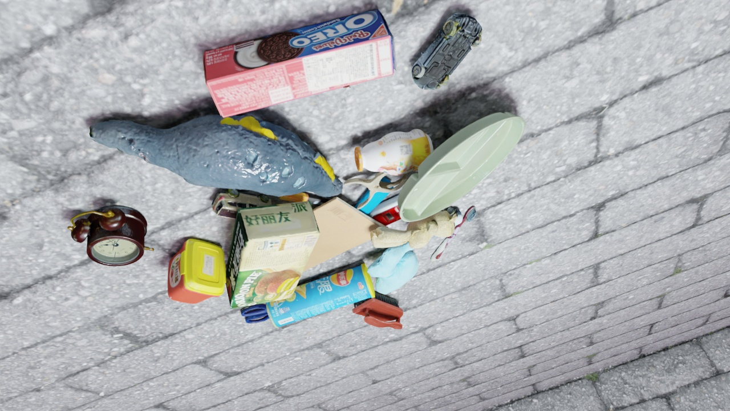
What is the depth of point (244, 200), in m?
0.77
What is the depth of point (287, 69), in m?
0.56
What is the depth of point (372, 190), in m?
0.79
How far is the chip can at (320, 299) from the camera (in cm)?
105.3
